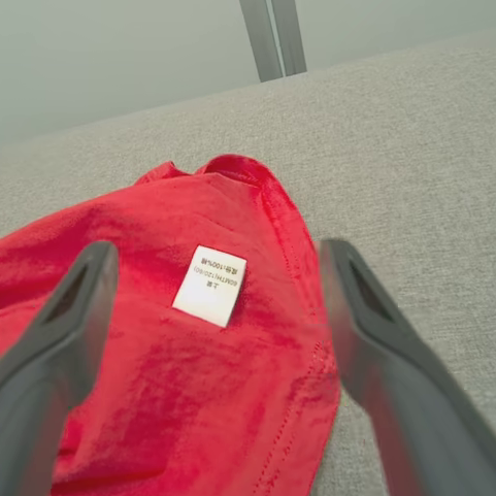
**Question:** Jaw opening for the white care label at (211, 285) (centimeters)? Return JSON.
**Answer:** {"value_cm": 2.5}

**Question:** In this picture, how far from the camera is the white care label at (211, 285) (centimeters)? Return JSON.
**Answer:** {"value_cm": 23.1}

